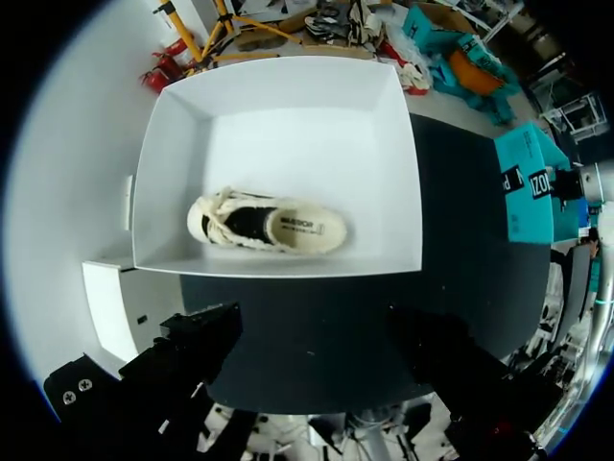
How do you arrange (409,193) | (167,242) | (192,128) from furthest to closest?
1. (192,128)
2. (167,242)
3. (409,193)

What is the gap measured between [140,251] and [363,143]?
41.8cm

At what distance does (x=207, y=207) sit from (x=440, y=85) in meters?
1.774

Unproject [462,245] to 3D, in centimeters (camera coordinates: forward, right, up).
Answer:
(34.7, 32.0, -2.0)

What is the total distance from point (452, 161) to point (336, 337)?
0.439 m

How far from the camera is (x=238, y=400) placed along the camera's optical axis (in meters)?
0.347

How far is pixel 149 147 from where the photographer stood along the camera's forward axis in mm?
217

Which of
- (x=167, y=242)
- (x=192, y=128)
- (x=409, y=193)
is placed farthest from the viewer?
(x=192, y=128)

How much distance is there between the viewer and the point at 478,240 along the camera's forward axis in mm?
347

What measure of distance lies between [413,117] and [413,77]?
3.881 ft

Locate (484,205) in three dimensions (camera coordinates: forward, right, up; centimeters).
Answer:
(34.7, 40.7, 7.3)

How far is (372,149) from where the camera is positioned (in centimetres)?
34.2

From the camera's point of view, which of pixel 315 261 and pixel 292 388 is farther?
pixel 292 388

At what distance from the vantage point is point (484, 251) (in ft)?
1.141

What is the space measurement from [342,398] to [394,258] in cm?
34.3

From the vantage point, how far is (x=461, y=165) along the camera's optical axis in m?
0.346

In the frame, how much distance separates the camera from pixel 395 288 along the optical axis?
346 millimetres

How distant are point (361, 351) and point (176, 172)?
0.491m

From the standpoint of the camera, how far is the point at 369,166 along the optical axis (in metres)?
0.342

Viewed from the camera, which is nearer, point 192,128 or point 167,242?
point 167,242

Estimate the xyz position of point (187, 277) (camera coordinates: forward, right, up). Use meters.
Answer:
(0.341, -0.248, -0.081)

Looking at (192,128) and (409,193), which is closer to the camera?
(409,193)

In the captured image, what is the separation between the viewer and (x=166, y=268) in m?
0.222
